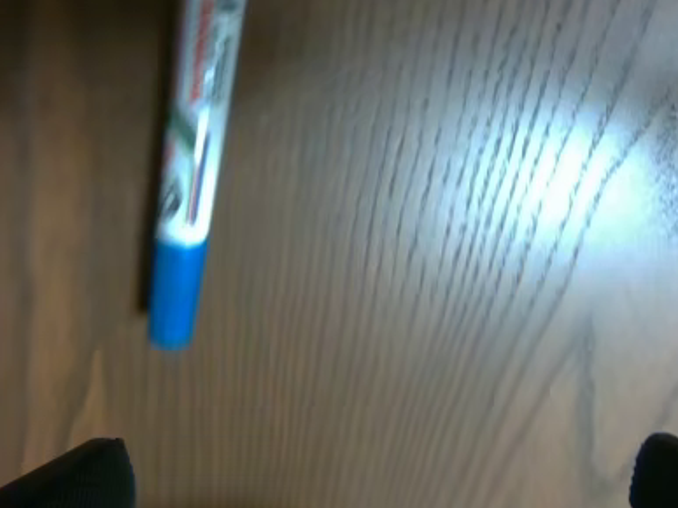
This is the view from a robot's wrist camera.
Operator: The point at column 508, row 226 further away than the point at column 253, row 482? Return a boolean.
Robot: false
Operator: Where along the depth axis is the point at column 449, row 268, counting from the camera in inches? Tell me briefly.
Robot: Maybe 8.1 inches.
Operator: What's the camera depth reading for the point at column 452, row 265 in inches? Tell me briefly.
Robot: It's about 8.1 inches away.
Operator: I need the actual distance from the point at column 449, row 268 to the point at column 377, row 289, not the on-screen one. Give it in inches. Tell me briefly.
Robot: About 1.1 inches.
